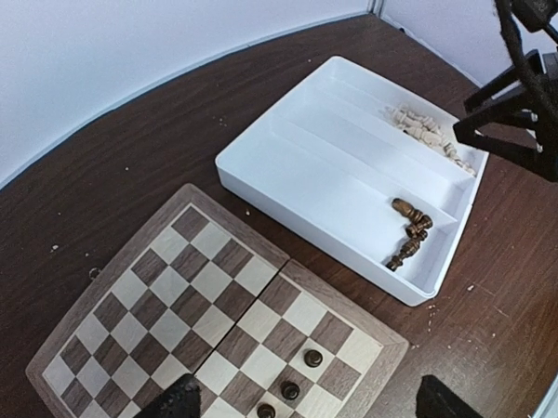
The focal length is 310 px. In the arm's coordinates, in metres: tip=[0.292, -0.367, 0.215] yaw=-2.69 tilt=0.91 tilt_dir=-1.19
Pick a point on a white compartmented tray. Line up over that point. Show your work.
White compartmented tray: pixel (323, 163)
Spot straight below the gripper: (292, 387)
Offset right in the picture ≈ 0.033 m
Offset up in the picture ≈ 0.258 m
Picture right, in the arm's axes = (cos(yaw), sin(yaw)) = (cos(-2.69), sin(-2.69)) = (-0.900, -0.436)
Picture up, in the arm's axes = (-sin(yaw), cos(yaw)) = (0.436, -0.900)
Move = offset right * picture right + offset up * picture up = 0.033 * (-0.900, -0.436) + 0.258 * (0.436, -0.900) = (0.083, -0.247) m
Goal = tip + move = (0.292, -0.367) + (0.083, -0.247) = (0.375, -0.614) m
Length of the move = sqrt(0.083^2 + (-0.247)^2) = 0.261 m
Already lined up (within 0.02 m)? 0.261 >= 0.02, so no
